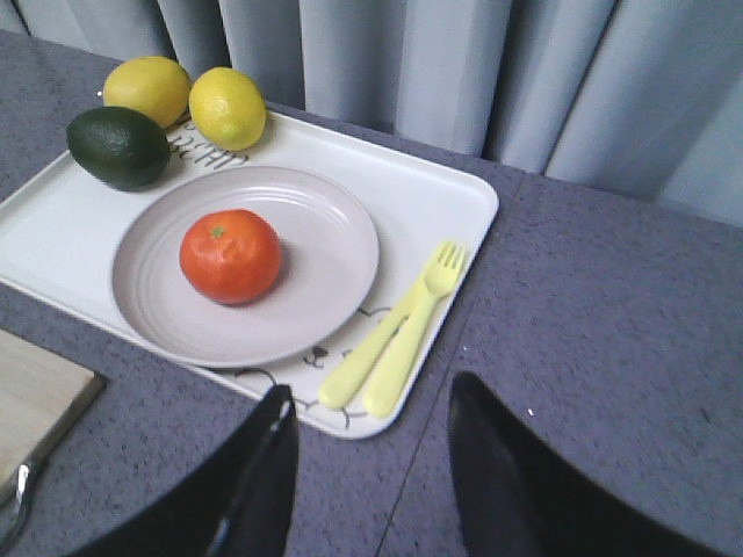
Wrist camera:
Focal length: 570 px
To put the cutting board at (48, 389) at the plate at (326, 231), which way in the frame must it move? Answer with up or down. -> up
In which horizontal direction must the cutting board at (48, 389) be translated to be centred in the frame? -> right
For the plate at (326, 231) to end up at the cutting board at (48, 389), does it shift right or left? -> left
